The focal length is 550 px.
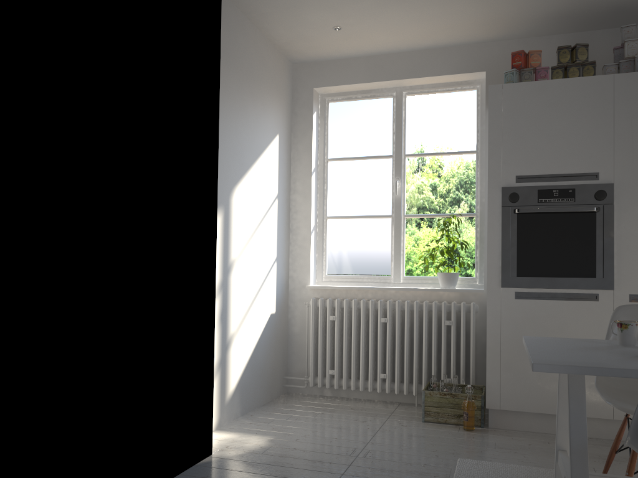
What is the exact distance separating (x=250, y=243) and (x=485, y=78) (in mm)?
2093

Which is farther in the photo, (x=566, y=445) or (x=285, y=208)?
(x=285, y=208)

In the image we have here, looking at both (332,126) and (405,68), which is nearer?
(405,68)

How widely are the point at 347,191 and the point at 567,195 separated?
1690mm

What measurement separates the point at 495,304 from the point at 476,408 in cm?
65

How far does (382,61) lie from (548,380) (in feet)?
8.26

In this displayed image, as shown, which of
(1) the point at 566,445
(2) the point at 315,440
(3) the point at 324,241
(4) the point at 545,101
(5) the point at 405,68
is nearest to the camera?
(1) the point at 566,445

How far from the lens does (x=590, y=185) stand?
3.18m

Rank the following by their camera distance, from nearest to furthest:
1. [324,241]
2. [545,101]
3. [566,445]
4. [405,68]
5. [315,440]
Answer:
1. [566,445]
2. [315,440]
3. [545,101]
4. [405,68]
5. [324,241]

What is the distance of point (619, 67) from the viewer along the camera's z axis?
3.25 meters

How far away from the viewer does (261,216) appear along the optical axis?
3809 mm

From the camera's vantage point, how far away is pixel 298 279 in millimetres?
4284

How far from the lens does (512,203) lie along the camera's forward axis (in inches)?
130

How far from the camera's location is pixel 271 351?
13.1ft

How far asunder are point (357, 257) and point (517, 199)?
1.41 meters

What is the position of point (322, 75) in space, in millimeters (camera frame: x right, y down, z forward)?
(27, -1433, 4274)

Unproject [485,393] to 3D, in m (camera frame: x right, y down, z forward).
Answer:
(1.07, 0.86, 3.56)

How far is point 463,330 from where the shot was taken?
12.3 feet

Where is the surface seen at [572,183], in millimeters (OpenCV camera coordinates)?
(1481, -448, 3220)

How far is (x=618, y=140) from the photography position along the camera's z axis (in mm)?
3152

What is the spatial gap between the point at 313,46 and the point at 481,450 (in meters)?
2.92

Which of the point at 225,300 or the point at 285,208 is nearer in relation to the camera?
the point at 225,300

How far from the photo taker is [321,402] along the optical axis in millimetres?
3965
